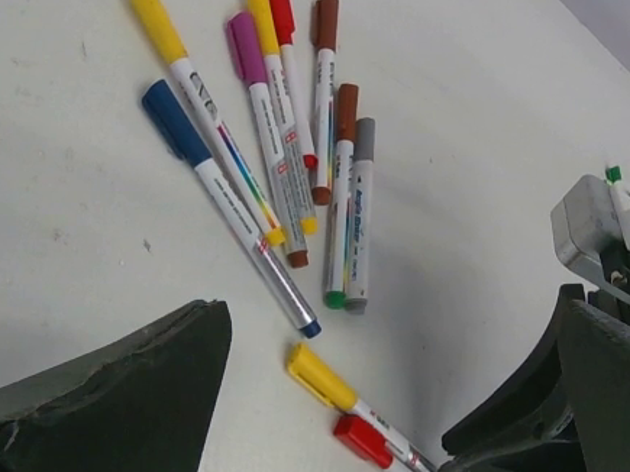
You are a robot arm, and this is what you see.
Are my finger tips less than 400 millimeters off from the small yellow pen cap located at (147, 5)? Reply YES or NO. YES
